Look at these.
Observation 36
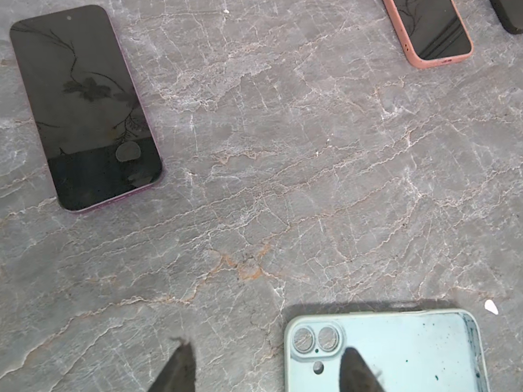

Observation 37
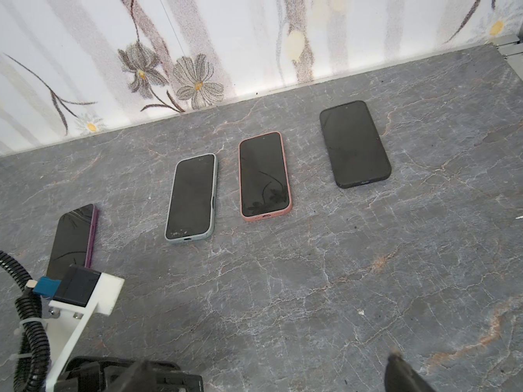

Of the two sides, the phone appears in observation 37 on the right.
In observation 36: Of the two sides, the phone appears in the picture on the left.
